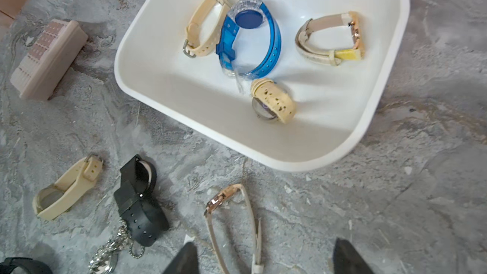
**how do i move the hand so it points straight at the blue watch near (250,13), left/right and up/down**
Left by 2 cm, up by 6 cm.

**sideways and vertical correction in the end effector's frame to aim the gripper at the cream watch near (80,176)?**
Left by 21 cm, down by 9 cm.

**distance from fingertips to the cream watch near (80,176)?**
27 cm.

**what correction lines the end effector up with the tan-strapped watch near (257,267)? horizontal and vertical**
Left by 1 cm, down by 10 cm.

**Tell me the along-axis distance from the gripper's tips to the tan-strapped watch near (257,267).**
6 cm.

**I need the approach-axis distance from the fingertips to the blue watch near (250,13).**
21 cm.

